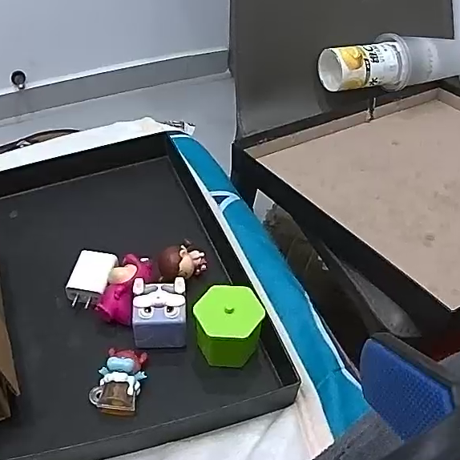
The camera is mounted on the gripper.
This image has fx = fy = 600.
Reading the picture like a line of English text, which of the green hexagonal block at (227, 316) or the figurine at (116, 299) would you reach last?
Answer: the green hexagonal block
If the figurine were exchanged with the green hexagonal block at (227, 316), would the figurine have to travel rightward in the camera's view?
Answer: yes
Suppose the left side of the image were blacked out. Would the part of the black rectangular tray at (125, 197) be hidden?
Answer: yes
